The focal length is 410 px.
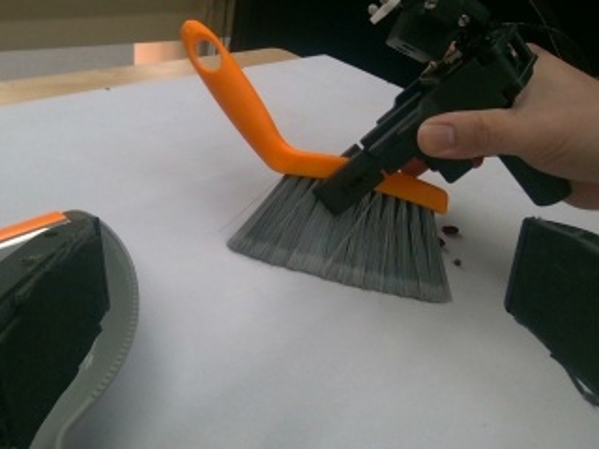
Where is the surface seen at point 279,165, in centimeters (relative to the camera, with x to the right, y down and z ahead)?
(-1.3, -3.8, 26.1)

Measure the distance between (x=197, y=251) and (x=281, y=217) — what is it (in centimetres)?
5.9

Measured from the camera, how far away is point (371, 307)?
25.1cm

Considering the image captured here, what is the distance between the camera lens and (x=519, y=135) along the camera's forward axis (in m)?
0.215

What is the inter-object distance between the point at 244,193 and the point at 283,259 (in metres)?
0.078

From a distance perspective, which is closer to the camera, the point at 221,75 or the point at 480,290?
the point at 221,75

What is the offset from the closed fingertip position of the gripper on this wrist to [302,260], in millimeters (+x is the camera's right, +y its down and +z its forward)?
(1, 22, 152)

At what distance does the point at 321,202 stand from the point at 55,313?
0.209 metres

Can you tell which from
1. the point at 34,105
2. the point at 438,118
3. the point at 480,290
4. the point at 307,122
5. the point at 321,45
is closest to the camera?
the point at 438,118

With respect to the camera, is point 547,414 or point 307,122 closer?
point 547,414

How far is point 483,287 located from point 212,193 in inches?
8.07

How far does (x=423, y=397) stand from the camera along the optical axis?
209 millimetres

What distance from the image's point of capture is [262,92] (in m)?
0.496

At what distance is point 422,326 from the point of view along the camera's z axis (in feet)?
0.816

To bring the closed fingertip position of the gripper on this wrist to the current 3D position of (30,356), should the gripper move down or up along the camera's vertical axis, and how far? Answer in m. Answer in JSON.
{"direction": "down", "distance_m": 0.019}

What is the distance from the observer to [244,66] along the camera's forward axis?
59.4cm

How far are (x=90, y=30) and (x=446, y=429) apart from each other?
5.379ft

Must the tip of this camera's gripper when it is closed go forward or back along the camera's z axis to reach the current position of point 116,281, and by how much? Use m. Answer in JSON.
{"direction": "forward", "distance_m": 0.076}

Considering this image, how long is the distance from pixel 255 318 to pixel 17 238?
14.3 centimetres

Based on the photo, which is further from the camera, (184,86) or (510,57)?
(184,86)

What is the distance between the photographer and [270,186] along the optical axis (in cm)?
33.4

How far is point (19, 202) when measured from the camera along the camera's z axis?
24.9 cm

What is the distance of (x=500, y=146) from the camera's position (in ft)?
0.715

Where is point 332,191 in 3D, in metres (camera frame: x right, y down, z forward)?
(0.020, -0.020, 0.255)

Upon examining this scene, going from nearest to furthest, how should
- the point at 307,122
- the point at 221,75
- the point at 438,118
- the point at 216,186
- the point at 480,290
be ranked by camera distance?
the point at 438,118
the point at 221,75
the point at 480,290
the point at 216,186
the point at 307,122

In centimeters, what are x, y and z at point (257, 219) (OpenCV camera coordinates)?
(-2.9, -0.3, 26.9)

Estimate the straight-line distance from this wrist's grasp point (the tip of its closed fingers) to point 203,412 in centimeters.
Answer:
11.1
